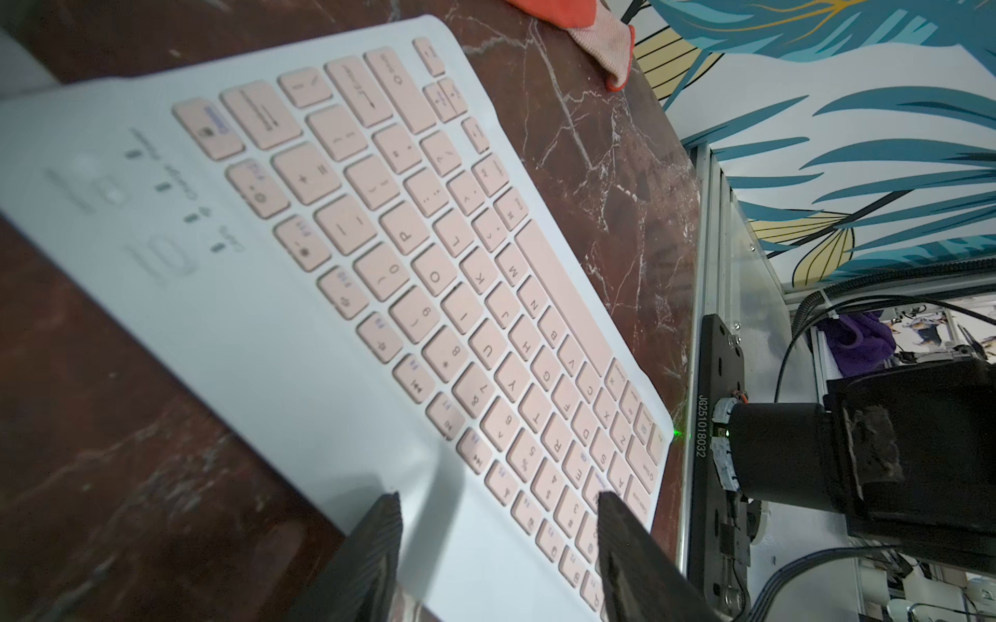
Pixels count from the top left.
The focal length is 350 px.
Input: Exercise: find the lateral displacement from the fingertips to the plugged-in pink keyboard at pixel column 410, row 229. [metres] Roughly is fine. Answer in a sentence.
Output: The lateral shift required before the jaws line up with the plugged-in pink keyboard at pixel column 410, row 229 is 0.03 m to the left.
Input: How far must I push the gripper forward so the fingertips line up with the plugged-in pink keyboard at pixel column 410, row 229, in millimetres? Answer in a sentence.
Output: The forward distance from the fingertips along the gripper's axis to the plugged-in pink keyboard at pixel column 410, row 229 is 61 mm.
